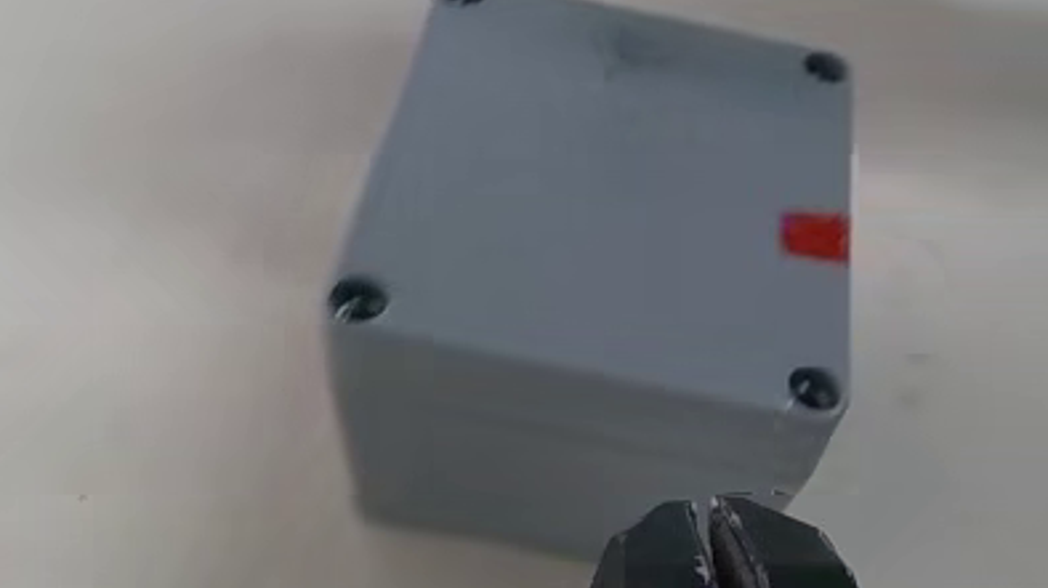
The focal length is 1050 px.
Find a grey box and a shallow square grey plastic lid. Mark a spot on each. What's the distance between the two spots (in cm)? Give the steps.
Grey box: pixel (589, 294), depth ≈ 14.3 cm
Shallow square grey plastic lid: pixel (589, 174), depth ≈ 15.4 cm
Gap across the image ≈ 1.9 cm
Depth gap = 15.4 - 14.3 = 1.1 cm
Distance = sqrt(gap across the image^2 + depth gap^2) = sqrt(1.9^2 + 1.1^2) = 2.2 cm
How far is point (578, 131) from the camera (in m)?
0.158
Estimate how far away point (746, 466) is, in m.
0.150
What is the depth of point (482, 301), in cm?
14.0
